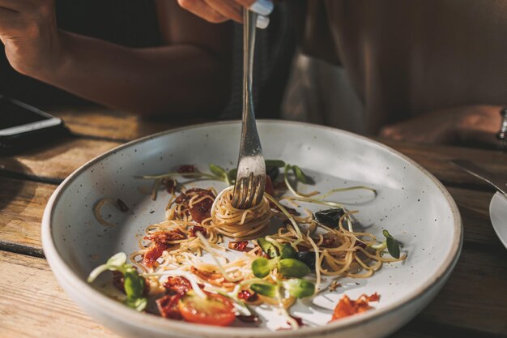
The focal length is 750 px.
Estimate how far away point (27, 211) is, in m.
0.521
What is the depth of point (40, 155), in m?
0.610
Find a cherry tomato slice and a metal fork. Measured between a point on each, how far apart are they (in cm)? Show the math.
Cherry tomato slice: pixel (207, 309), depth ≈ 39.6 cm
Metal fork: pixel (249, 132), depth ≈ 48.3 cm
Difference across the image ≈ 9.9 cm
Depth difference = 48.3 - 39.6 = 8.7 cm
Total distance = sqrt(difference across the image^2 + depth difference^2) = sqrt(9.9^2 + 8.7^2) = 13.2 cm
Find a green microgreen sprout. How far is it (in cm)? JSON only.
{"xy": [128, 280], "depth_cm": 40.6}
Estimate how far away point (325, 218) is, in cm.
48.9
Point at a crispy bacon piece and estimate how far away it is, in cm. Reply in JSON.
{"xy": [353, 305], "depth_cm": 40.6}
